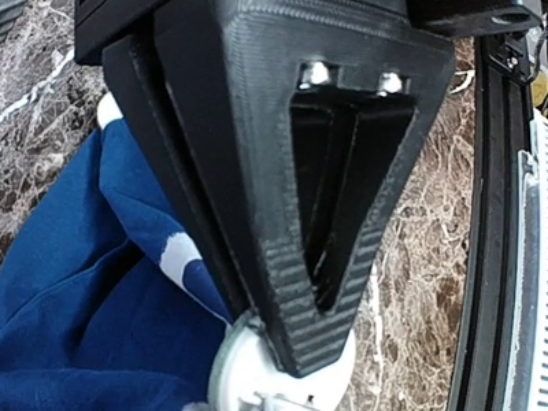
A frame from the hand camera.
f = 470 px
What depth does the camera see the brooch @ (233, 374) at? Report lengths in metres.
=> 0.091 metres.
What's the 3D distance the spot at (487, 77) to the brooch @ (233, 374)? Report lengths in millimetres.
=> 453 millimetres.
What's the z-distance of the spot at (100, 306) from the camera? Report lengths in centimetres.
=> 22.5 centimetres.
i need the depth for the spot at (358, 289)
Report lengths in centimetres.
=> 10.3 centimetres.
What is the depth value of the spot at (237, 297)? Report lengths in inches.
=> 3.8 inches.
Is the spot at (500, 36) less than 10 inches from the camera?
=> No.
